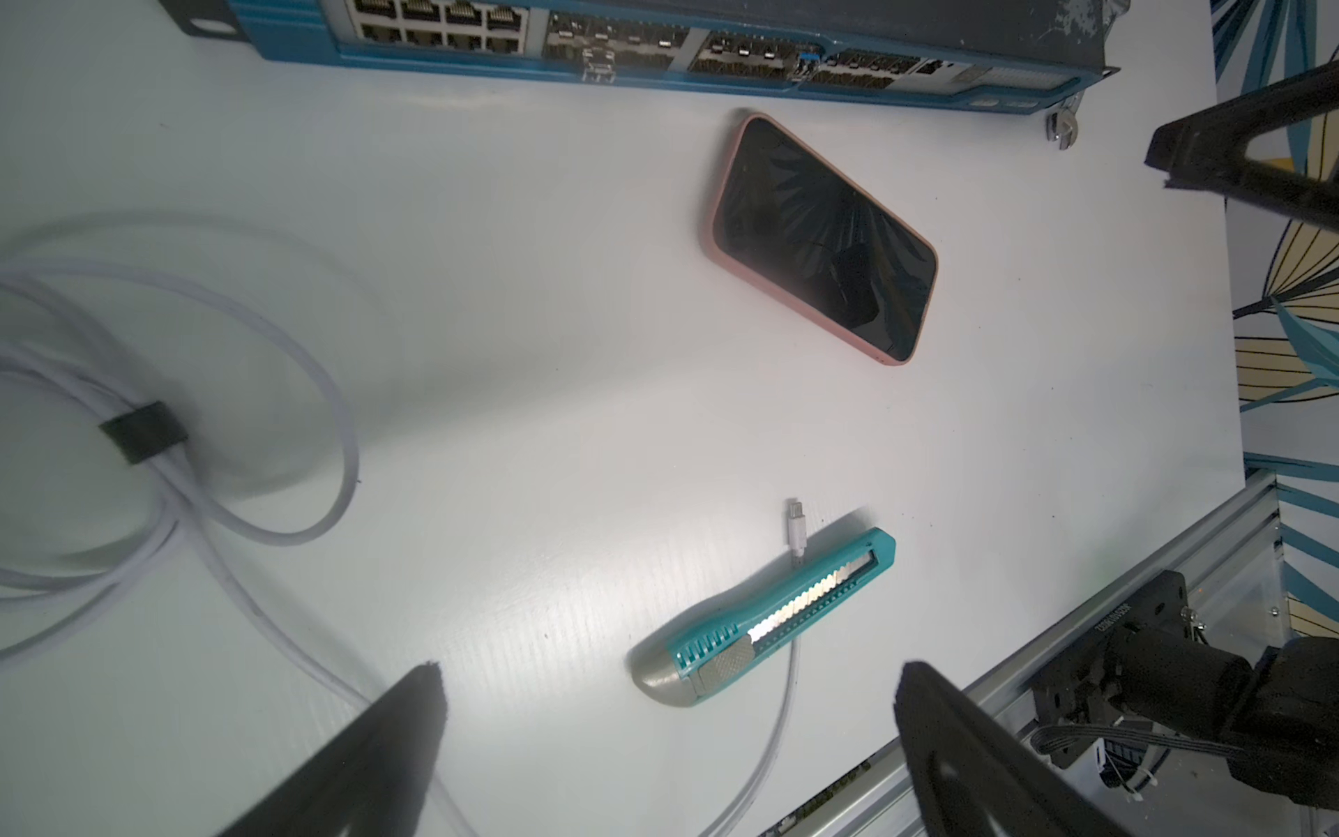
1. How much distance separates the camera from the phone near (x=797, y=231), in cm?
Looks like 24.5 centimetres.
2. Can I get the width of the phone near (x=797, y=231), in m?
That'd be about 0.078 metres.
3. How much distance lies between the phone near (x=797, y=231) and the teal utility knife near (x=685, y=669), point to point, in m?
0.214 metres
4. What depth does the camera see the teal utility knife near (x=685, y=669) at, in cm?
The teal utility knife near (x=685, y=669) sits about 22.5 centimetres away.
